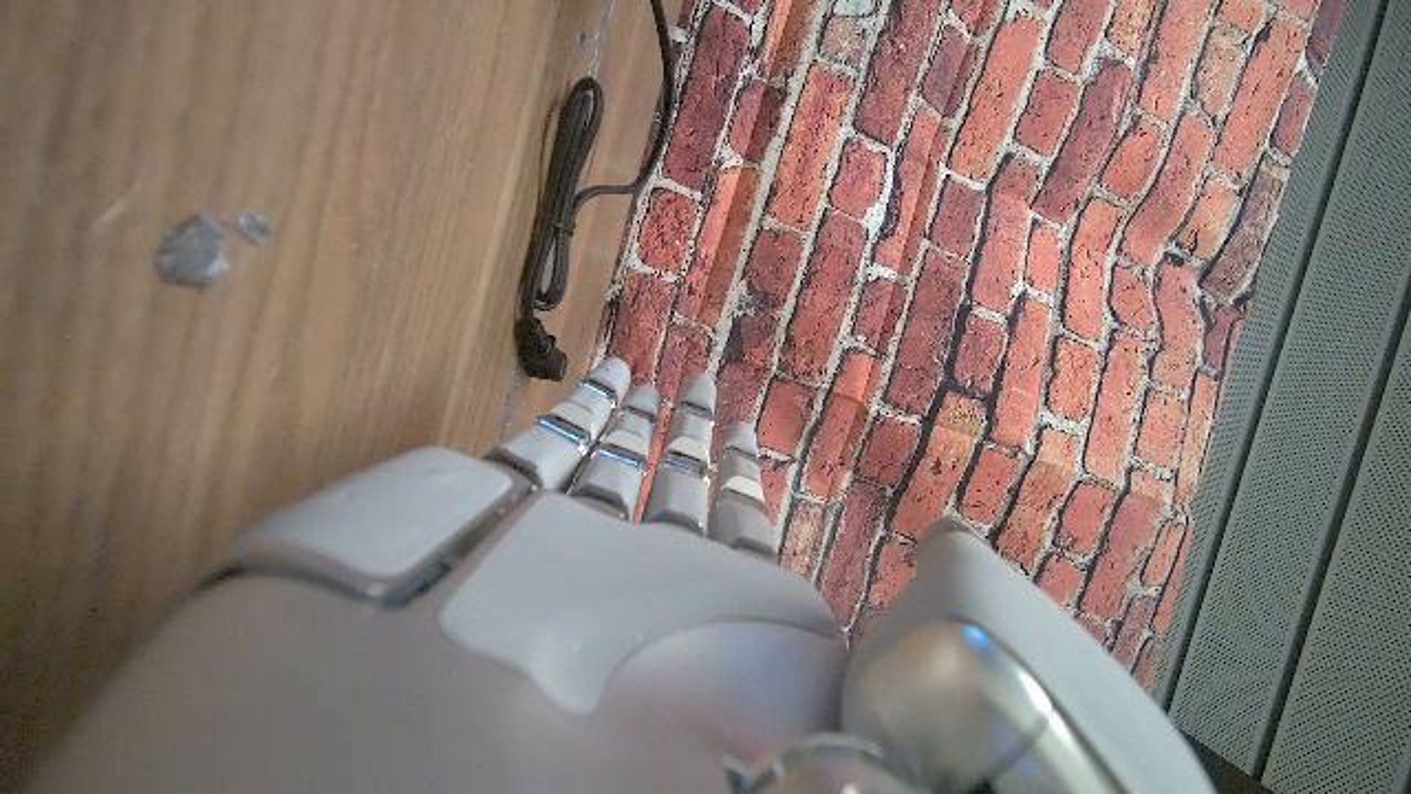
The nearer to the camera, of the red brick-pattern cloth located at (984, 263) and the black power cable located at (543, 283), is the black power cable.
